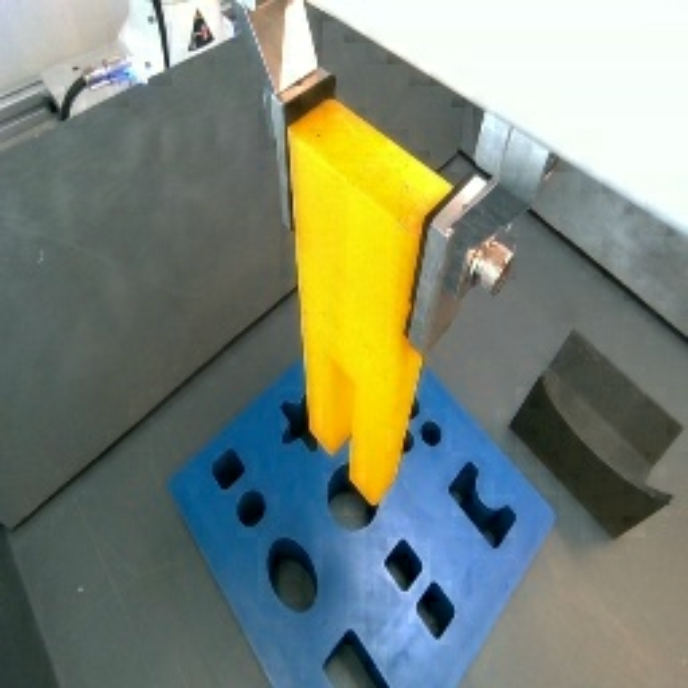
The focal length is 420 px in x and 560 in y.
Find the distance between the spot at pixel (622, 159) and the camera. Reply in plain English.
The spot at pixel (622, 159) is at a depth of 6.5 centimeters.
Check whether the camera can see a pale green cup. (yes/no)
no
